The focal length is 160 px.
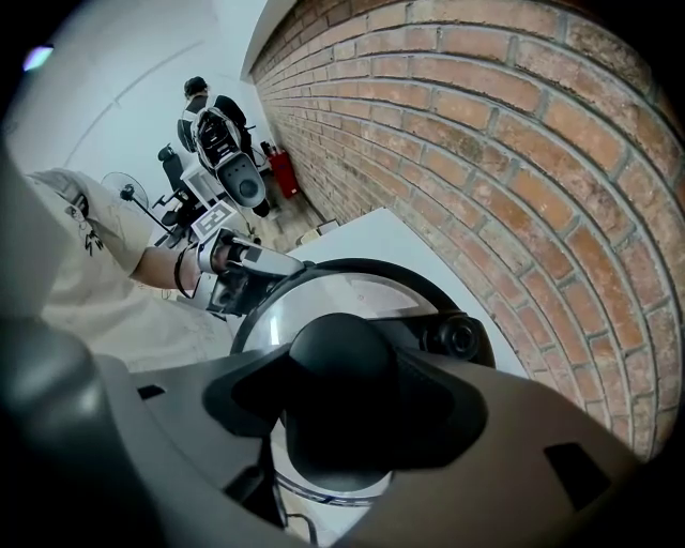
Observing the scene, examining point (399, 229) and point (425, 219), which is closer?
point (425, 219)

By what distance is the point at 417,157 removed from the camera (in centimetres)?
30.1

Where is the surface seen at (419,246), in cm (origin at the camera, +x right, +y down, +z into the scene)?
(21.0, -6.5, 42.7)

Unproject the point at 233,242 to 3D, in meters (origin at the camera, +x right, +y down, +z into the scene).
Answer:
(-0.145, -0.036, 0.190)

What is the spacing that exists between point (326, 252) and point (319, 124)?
622mm

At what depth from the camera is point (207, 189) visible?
1741mm

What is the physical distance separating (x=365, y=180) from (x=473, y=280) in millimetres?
468

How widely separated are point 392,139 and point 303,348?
464 millimetres

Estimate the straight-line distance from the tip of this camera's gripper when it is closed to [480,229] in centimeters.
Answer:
33.9

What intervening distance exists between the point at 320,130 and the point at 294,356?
2.842ft

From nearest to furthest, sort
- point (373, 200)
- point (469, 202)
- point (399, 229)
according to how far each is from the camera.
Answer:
point (469, 202) → point (399, 229) → point (373, 200)

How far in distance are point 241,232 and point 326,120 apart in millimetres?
625

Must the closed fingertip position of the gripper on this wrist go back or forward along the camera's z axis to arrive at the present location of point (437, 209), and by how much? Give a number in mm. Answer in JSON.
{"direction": "forward", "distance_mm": 227}

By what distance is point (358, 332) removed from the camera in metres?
0.082

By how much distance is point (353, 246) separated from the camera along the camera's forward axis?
0.450 metres

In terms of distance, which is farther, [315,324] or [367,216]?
[367,216]

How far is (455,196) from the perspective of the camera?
0.274 m

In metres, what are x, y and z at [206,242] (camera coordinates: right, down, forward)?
(-0.177, -0.035, 0.171)

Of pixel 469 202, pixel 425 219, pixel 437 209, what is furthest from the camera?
pixel 425 219

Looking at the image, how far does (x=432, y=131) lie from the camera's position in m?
0.231

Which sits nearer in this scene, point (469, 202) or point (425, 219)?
point (469, 202)

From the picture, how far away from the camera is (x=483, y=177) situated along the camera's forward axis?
0.661ft

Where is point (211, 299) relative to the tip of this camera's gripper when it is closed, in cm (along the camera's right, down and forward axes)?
(-16.1, -1.6, 6.5)

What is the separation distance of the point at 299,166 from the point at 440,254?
54.35 inches

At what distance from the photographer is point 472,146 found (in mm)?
186

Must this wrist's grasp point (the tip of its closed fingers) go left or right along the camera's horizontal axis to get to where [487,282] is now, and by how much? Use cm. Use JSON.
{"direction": "right", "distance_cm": 32.5}

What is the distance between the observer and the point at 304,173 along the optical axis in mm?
1222
